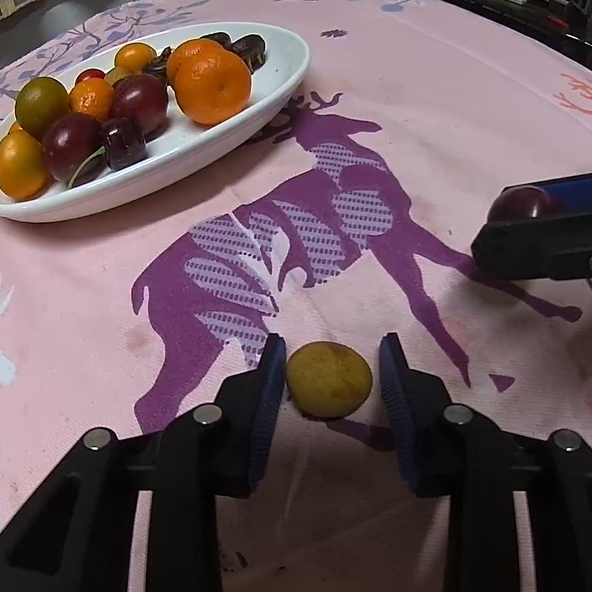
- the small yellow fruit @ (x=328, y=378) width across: 2.5 cm
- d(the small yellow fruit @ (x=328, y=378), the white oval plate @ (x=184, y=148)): 10.8 cm
